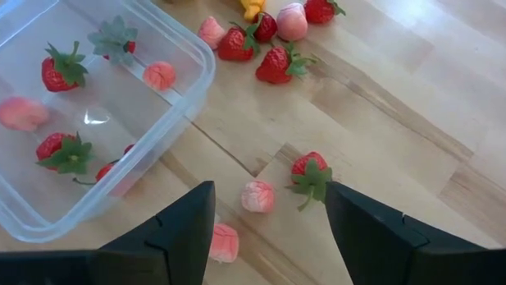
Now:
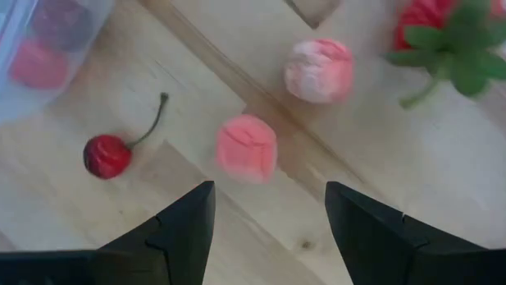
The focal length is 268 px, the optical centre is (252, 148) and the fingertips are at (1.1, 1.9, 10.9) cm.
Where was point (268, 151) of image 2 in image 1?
[233, 239]
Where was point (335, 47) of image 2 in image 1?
[263, 184]
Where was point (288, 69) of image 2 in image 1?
[242, 195]
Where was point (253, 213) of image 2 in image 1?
out of view
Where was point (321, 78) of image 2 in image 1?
[258, 198]
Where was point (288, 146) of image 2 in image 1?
[245, 242]
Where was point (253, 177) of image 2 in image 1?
[226, 255]
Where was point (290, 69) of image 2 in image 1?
[243, 195]
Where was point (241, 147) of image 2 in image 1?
[219, 236]
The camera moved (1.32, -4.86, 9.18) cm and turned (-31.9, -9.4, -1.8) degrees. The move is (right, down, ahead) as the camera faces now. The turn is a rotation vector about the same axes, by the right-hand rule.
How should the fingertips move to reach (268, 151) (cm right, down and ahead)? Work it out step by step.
Match in image 1: (233, 239)
Lens distortion: small
Without the rotation = (233, 239) rotated by (31.9, 9.4, 1.8) degrees = (278, 85)
Parallax in y = 85 − 151 = -66 px
Pixels from centre = 85 − 148 = -63 px
Depth = (focal length × move down − pixels from centre × move ahead) / parallax = (268 × (-4.86) − (-63) × 9.18) / (-66) = (-1302.48 − (-578.34)) / (-66) = -724.14 / (-66) = 11.0 cm
Right of the camera = (x − centre x) × depth / focal length = (268 − 252) × 11.0 / 268 = 0.7 cm
Down from the camera = (y − centre y) × depth / focal length = (151 − 148) × 11.0 / 268 = 0.1 cm
From the fingertips = (right, down, depth) − fingertips = (0.7, 0.1, 11.0) − (1.1, 1.9, 10.9) = (-0.4, -1.8, 0.1) cm
Is that point where the fingertips would close? maybe
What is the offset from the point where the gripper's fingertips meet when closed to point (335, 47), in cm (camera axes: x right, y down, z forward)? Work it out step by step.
Match in image 1: (263, 184)
Lens distortion: small
Without the rotation = (263, 184) rotated by (31.9, 9.4, 1.8) degrees = (313, 27)
Parallax in x = 313 − 335 = -22 px
Pixels from centre = 313 − 252 = 61 px
Depth = (focal length × move right − pixels from centre × move ahead) / parallax = (268 × 1.32 − 61 × 9.18) / (-22) = (353.76 − 559.98) / (-22) = -206.22 / (-22) = 9.4 cm
Right of the camera = (x − centre x) × depth / focal length = (335 − 252) × 9.4 / 268 = 2.9 cm
Down from the camera = (y − centre y) × depth / focal length = (47 − 148) × 9.4 / 268 = -3.5 cm
From the fingertips = (right, down, depth) − fingertips = (2.9, -3.5, 9.4) − (1.1, 1.9, 10.9) = (1.8, -5.4, -1.5) cm
Is that point where the fingertips would close? no
